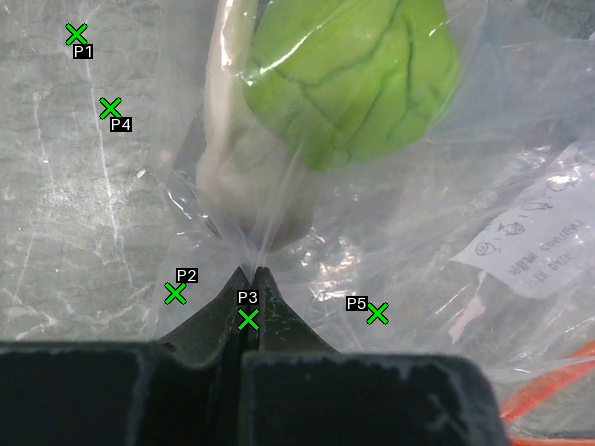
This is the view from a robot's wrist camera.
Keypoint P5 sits 24.4 centimeters from the camera.
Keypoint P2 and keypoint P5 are 12.0 centimeters apart.
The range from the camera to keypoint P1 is 14.5 centimeters.
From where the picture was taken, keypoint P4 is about 15.9 centimeters away.
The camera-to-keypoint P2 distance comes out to 20.5 centimeters.
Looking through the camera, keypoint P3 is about 9.7 centimeters away.
